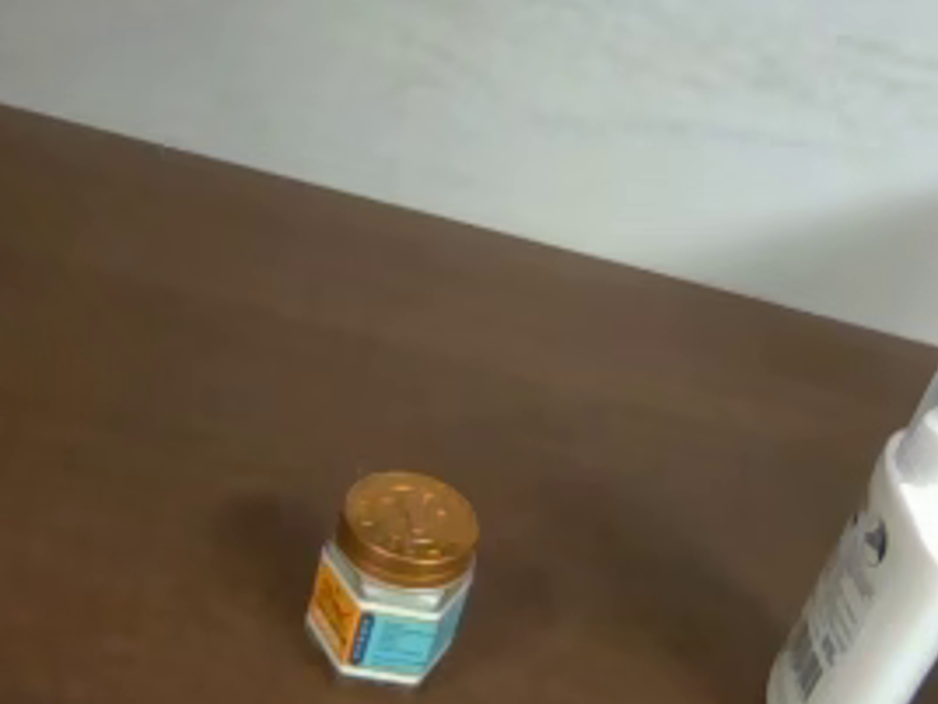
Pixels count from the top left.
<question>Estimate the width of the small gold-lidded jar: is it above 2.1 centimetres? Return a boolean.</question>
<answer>true</answer>
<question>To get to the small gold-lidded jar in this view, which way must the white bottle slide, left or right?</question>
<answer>left</answer>
